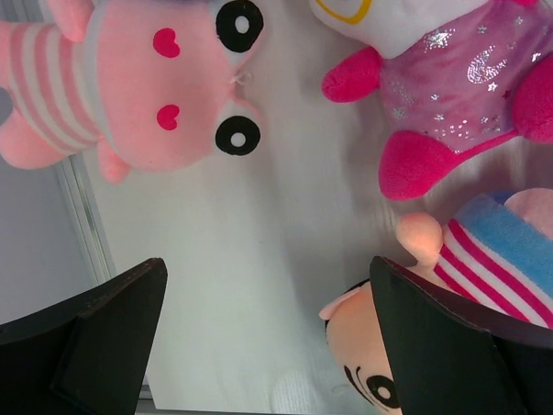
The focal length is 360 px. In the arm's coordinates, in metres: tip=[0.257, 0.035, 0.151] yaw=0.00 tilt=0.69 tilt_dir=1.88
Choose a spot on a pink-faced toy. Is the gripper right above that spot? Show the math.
Pink-faced toy: at (129, 78)
Going straight down, the gripper lands at: (310, 210)
Offset right in the image ≈ -0.087 m
Offset up in the image ≈ 0.085 m
Image right, in the arm's axes = (cos(yaw), sin(yaw)) = (cos(0.00), sin(0.00)) = (1.000, 0.000)
Image up, in the arm's axes = (-sin(yaw), cos(yaw)) = (0.000, 1.000)
Move = offset right × image right + offset up × image up = -0.087 × (1.000, 0.000) + 0.085 × (0.000, 1.000) = (-0.087, 0.085) m
New position = tip + move = (0.257, 0.035) + (-0.087, 0.085) = (0.170, 0.120) m
Distance to move = √((-0.087)² + 0.085²) = 0.122 m
Lined up (within 0.02 m)? 0.122 ≥ 0.02, so no
